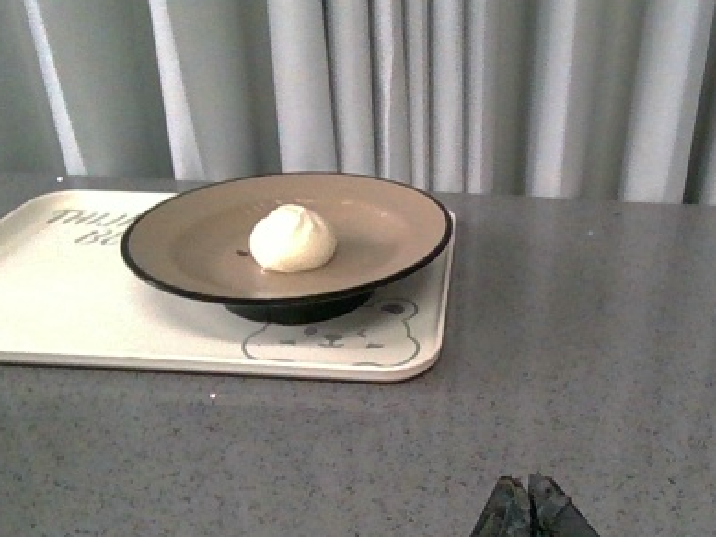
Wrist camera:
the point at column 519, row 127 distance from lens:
0.708 m.
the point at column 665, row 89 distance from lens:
0.647 m.
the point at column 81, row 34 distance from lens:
0.728 m.
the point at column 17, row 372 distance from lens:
0.458 m.
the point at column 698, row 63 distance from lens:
0.626 m.
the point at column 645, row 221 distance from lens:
0.650 m.
